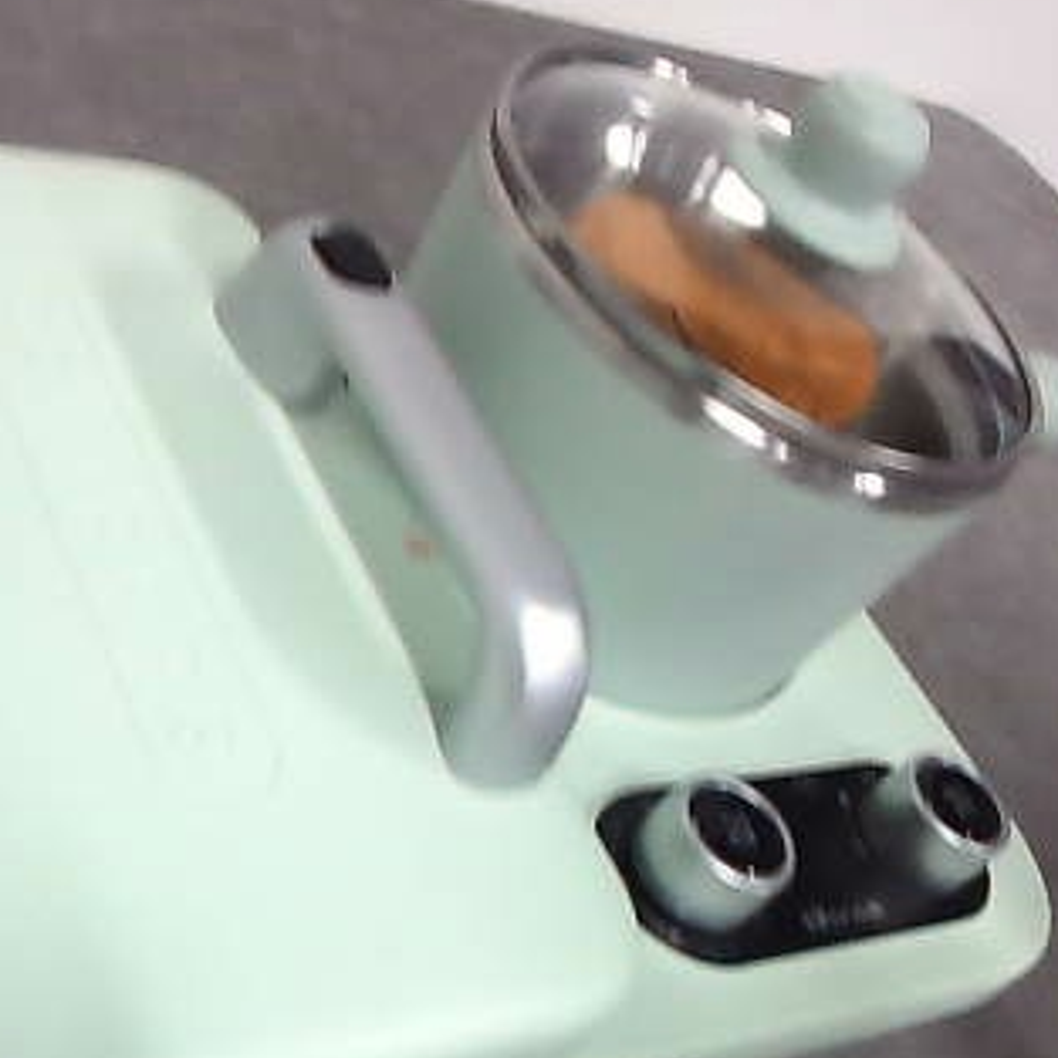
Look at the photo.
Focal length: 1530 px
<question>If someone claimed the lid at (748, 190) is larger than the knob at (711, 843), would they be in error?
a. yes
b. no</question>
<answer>b.</answer>
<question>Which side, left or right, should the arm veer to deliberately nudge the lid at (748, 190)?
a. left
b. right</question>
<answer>b.</answer>
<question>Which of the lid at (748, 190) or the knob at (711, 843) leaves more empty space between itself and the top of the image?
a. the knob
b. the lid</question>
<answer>a.</answer>
